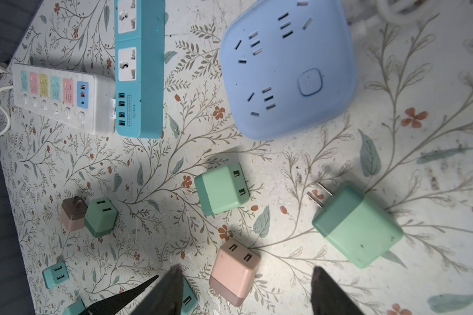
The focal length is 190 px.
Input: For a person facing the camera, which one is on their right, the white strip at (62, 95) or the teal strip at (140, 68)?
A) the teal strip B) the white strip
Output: B
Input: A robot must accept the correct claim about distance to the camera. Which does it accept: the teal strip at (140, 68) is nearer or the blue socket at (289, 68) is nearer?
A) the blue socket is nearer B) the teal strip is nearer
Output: A
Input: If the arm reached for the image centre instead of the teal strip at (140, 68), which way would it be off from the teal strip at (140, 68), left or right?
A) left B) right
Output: B
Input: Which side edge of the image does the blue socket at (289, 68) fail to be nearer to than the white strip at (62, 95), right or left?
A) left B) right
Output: A
